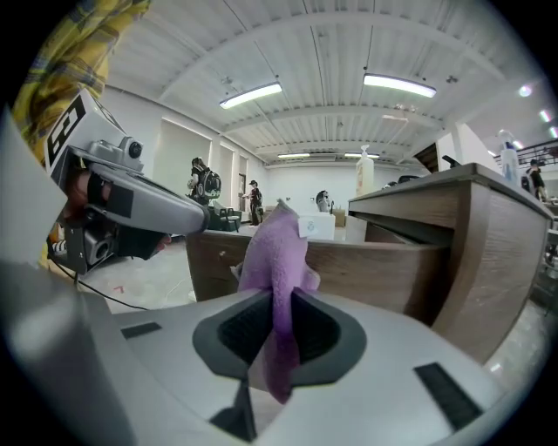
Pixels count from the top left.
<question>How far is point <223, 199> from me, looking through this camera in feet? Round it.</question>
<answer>Depth: 14 ft.</answer>
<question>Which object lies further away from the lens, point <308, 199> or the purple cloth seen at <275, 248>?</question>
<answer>Farther: point <308, 199></answer>
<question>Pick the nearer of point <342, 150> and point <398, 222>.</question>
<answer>point <398, 222></answer>
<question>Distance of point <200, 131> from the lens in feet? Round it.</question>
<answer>Roughly 9 ft.</answer>
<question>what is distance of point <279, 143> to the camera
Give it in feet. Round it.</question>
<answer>14 ft.</answer>
